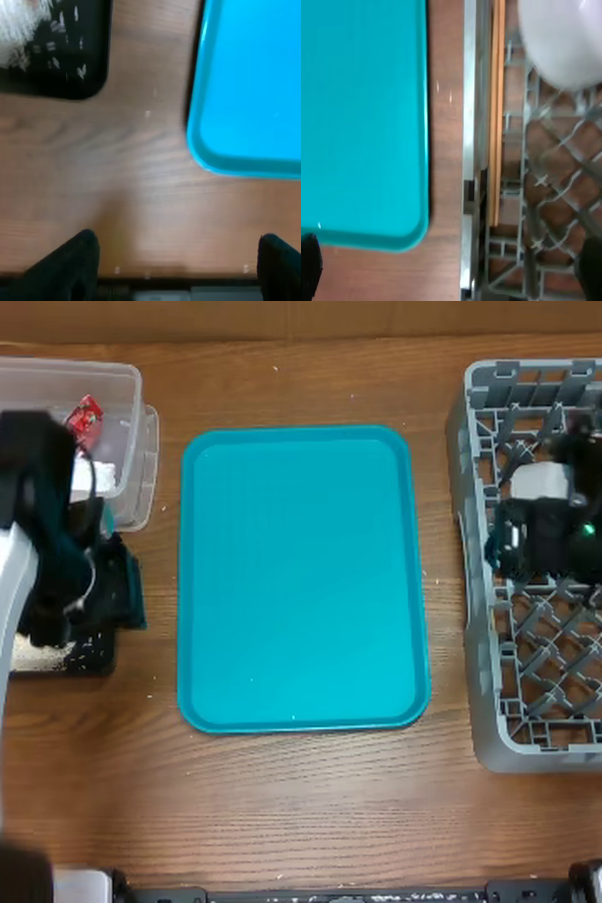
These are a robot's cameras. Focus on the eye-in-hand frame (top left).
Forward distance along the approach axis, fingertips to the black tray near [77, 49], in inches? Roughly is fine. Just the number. 7
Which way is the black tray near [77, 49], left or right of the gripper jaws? left
